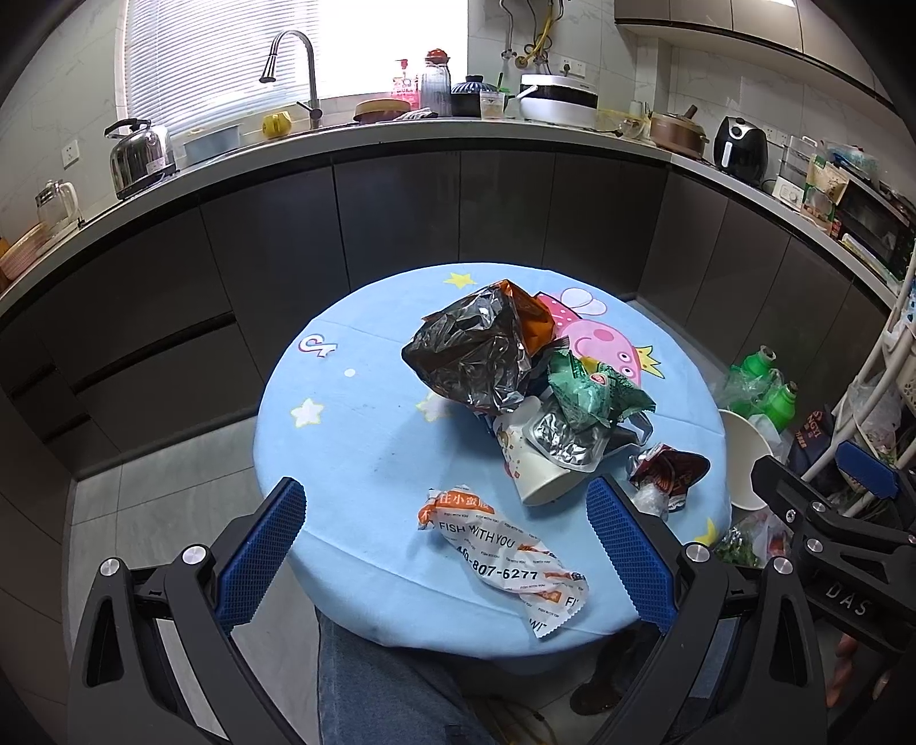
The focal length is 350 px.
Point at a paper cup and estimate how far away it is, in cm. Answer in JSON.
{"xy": [542, 482], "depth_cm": 25.2}
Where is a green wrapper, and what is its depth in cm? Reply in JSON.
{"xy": [602, 396], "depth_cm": 24.2}
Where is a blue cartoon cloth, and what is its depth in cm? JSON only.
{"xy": [348, 423], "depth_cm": 34.6}
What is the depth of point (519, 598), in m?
0.224
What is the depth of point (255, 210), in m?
0.670
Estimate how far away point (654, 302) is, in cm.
149.5
